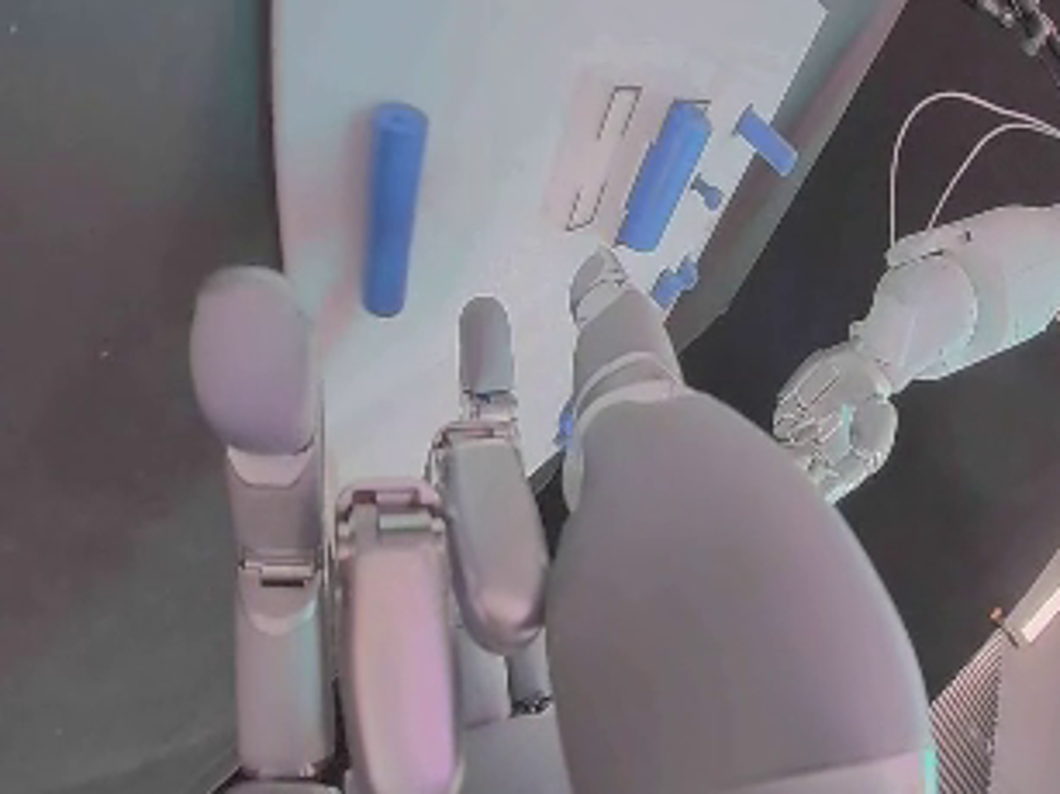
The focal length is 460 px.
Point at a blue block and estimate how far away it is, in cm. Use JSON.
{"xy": [395, 132], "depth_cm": 9.1}
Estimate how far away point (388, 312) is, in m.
0.124
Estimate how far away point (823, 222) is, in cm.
68.6
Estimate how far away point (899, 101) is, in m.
0.544
